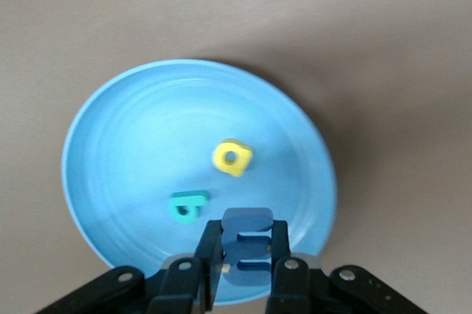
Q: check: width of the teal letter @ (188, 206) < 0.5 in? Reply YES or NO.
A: NO
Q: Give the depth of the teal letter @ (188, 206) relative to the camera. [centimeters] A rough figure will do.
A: 25 cm
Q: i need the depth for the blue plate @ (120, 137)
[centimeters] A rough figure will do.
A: 24 cm
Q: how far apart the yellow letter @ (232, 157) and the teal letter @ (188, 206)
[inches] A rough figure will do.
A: 2 in
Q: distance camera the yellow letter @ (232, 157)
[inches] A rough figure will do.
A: 10 in
